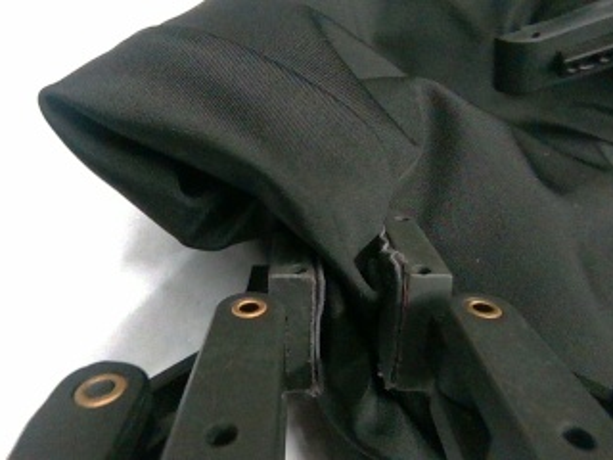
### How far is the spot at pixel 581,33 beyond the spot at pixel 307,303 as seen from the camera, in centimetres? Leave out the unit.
7.1

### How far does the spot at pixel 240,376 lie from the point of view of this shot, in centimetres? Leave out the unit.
5.6

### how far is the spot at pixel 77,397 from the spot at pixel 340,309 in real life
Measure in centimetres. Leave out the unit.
5.1

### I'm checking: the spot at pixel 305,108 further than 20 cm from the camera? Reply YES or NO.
NO

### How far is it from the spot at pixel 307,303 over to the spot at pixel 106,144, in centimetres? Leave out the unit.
5.0

